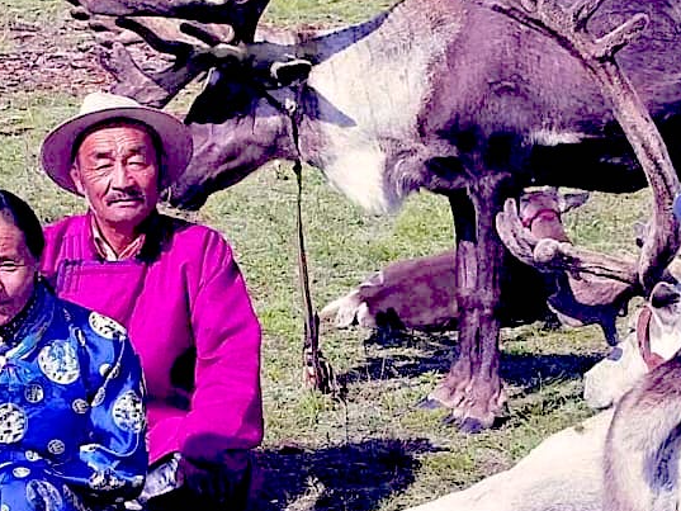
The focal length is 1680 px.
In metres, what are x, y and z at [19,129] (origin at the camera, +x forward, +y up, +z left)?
(12.98, 0.97, 2.48)

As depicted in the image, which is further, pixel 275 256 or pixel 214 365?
pixel 275 256

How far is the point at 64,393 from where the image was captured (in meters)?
4.80

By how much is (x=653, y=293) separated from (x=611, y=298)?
0.66 metres

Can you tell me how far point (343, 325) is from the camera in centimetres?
849

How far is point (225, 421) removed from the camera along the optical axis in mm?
5514

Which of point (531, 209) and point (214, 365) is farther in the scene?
point (531, 209)

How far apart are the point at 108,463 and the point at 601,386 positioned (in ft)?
7.76

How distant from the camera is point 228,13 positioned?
286 inches

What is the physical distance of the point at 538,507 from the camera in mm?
5183

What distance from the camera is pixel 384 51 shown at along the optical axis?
7287 mm

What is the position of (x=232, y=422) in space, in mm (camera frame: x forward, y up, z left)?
(5522, -543, 351)

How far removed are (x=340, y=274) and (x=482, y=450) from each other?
2.76m

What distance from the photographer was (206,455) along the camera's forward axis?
17.9 ft

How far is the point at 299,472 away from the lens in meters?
6.64

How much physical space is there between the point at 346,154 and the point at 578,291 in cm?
182

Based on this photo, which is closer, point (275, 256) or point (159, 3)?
point (159, 3)

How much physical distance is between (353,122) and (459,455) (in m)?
1.53

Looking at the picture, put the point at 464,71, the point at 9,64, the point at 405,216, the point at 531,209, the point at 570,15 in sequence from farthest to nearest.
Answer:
the point at 9,64 > the point at 405,216 > the point at 531,209 > the point at 464,71 > the point at 570,15

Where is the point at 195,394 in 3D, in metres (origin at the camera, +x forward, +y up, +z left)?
(5.60, -0.46, 0.48)

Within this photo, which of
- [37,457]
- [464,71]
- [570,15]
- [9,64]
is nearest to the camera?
[37,457]

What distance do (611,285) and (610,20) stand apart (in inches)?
77.5

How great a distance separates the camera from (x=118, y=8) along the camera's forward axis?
7.06 metres
